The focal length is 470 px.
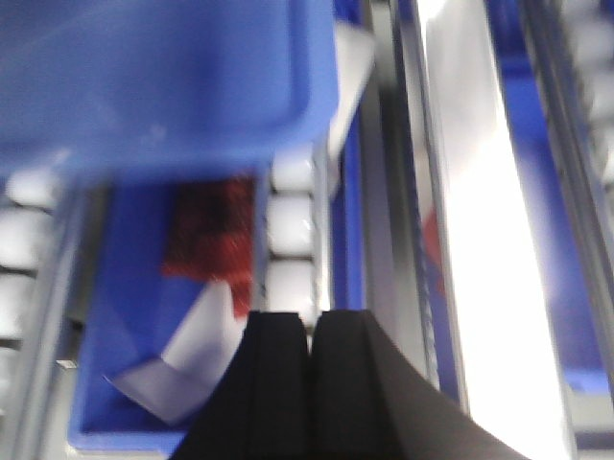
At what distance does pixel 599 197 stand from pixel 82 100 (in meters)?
0.265

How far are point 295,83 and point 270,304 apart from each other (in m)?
0.112

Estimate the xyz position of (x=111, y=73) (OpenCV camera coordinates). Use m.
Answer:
(-0.104, -0.076, 0.255)

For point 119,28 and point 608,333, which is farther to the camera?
point 119,28

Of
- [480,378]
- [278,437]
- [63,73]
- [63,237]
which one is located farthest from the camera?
[63,237]

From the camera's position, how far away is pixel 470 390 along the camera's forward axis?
0.649ft

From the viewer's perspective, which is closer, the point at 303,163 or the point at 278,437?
the point at 278,437

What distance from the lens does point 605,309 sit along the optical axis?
0.211 meters

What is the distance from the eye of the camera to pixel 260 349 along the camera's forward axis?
0.317ft

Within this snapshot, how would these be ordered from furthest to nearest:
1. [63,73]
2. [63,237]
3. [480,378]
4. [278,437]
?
1. [63,237]
2. [63,73]
3. [480,378]
4. [278,437]

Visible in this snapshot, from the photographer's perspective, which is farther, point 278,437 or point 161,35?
point 161,35

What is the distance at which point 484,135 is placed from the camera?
0.236m

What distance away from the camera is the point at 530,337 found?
0.200 meters

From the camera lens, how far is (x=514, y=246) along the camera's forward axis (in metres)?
0.213

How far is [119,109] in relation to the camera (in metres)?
0.241

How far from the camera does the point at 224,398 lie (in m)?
0.081

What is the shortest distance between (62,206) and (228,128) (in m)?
0.206

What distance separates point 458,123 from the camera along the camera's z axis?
0.783 ft

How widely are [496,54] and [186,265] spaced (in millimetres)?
617

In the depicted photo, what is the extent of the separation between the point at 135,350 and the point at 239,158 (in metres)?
0.480

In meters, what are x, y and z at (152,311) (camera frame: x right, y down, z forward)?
(-0.229, 0.145, 0.708)

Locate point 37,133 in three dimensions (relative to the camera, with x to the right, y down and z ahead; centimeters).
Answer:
(-13.5, -4.1, 24.0)

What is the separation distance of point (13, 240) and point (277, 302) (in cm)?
19.8
